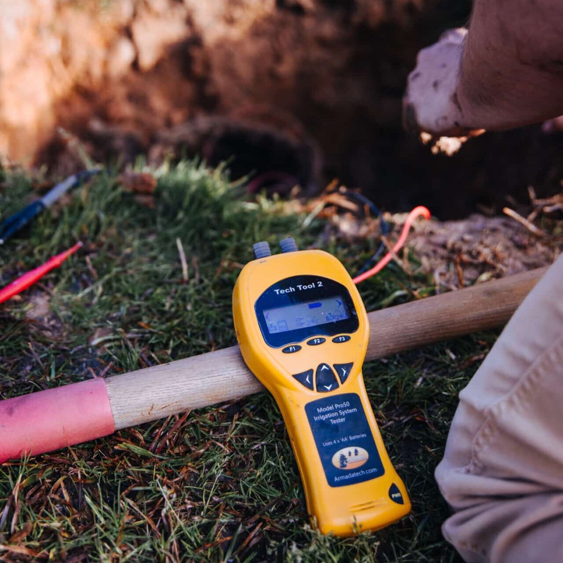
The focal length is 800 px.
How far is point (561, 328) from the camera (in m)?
0.46
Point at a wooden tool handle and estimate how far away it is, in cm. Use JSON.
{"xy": [383, 342], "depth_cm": 60.0}
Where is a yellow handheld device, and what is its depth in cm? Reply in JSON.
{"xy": [318, 384], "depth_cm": 55.2}
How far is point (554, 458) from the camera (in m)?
0.46
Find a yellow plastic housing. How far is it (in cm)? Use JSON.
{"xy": [295, 396], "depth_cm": 54.8}
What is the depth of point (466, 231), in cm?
77.1
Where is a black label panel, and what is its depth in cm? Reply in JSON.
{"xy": [343, 440], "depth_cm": 53.5}
